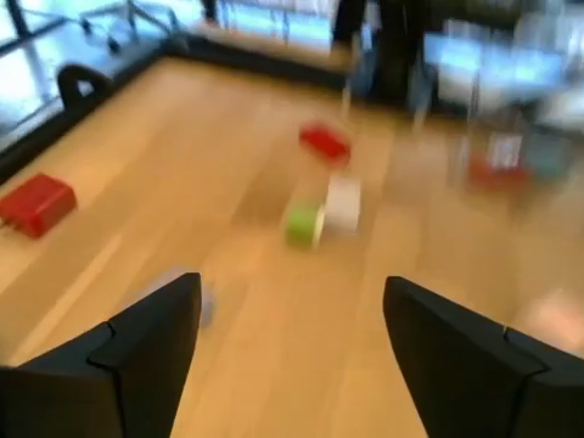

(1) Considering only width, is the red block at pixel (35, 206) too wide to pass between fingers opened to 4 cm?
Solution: Yes
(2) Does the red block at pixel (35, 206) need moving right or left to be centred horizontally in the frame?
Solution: Right
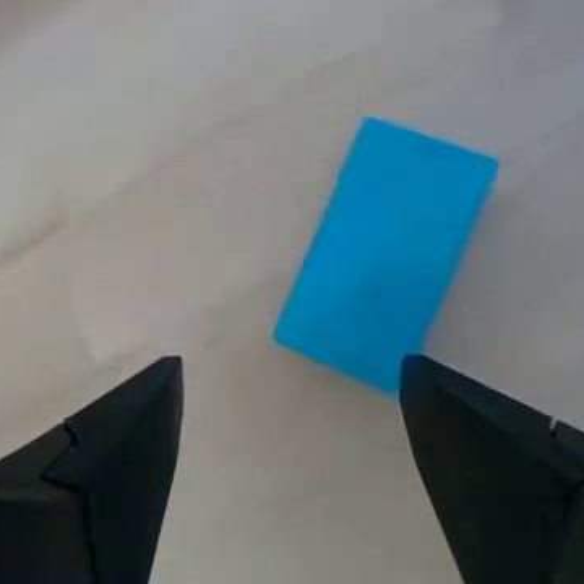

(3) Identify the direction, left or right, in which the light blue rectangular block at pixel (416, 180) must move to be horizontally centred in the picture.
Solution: Left
